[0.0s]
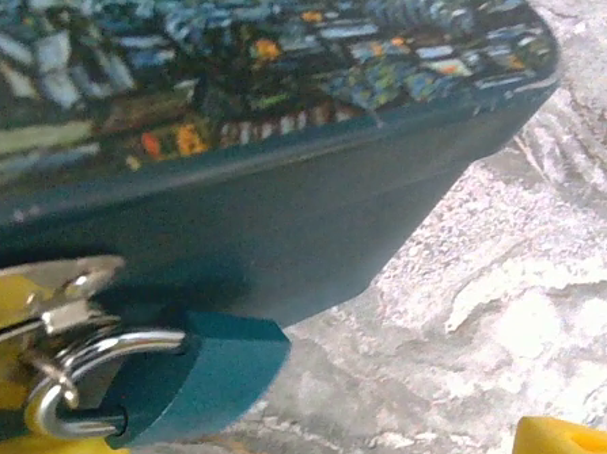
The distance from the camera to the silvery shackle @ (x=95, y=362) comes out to 6.6 centimetres.
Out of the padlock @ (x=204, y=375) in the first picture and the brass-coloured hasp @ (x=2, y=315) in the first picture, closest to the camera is the brass-coloured hasp.
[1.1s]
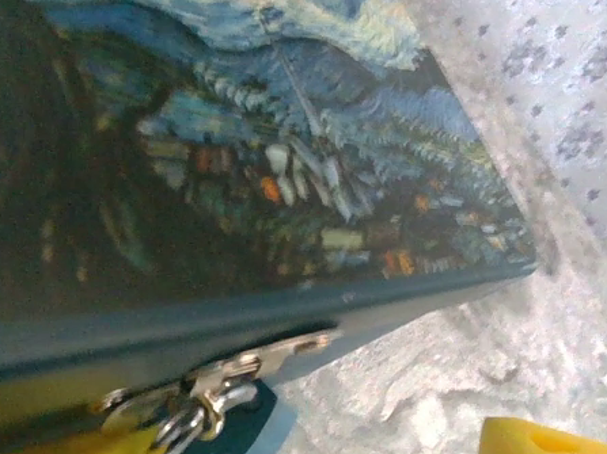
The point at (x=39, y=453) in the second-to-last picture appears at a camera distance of 7.5 centimetres.
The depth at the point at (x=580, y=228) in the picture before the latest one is 17.6 centimetres.
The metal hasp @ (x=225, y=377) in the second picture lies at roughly 8.0 centimetres from the camera.
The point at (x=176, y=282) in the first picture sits 7.3 centimetres from the camera.
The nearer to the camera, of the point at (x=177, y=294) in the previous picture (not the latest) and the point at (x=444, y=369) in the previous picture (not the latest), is the point at (x=177, y=294) in the previous picture (not the latest).
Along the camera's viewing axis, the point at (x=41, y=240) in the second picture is 4.9 centimetres out.
